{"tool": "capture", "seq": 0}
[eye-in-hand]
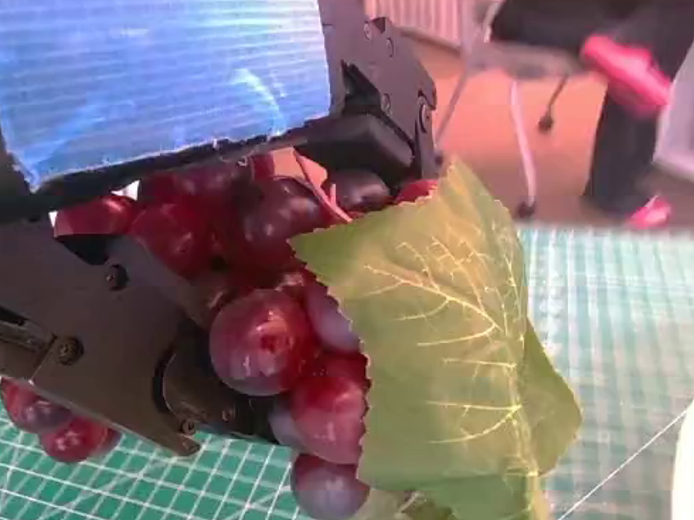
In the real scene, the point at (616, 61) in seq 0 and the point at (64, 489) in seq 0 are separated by 142.7 cm, point to point.
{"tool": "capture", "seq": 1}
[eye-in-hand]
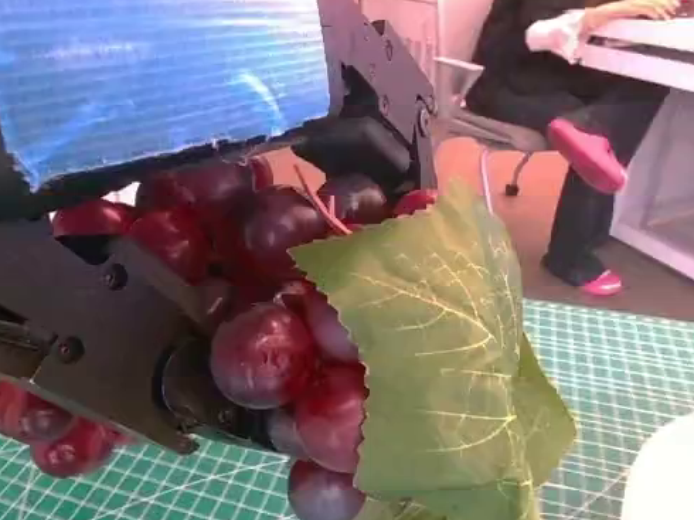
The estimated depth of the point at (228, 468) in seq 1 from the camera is 26.9 cm.
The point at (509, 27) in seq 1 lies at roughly 161.5 cm from the camera.
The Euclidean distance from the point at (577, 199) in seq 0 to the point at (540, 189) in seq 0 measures 12.8 cm.
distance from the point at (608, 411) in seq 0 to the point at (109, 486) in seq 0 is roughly 21.1 cm
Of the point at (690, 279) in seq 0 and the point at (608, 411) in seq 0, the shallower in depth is the point at (608, 411) in seq 0.
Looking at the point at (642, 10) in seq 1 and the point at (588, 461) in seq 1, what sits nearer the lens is the point at (588, 461) in seq 1.
